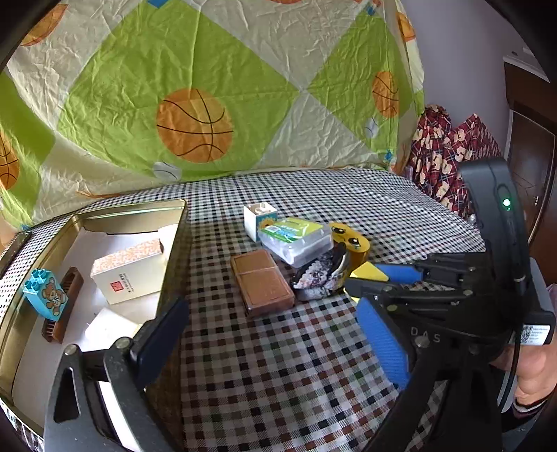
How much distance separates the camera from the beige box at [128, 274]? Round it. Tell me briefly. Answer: Estimated at 6 in.
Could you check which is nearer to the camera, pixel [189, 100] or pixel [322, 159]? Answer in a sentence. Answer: Pixel [189, 100] is nearer.
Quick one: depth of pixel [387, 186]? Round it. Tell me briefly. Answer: Roughly 19 in.
